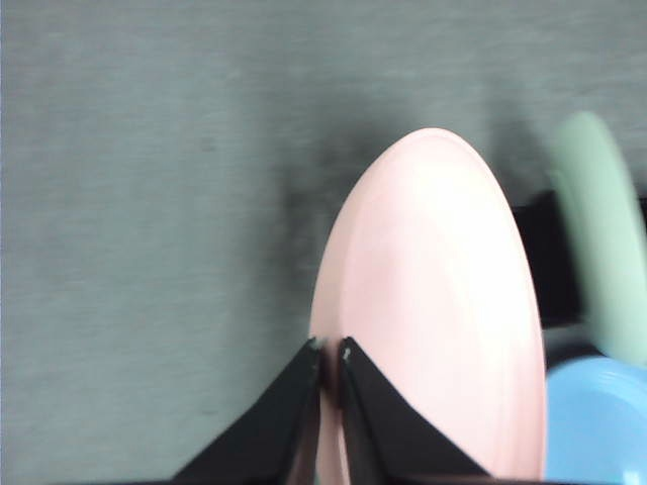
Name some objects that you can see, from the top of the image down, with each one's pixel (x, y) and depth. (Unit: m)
- light green plate: [596, 196]; 0.279 m
- blue bowl: [597, 406]; 0.421 m

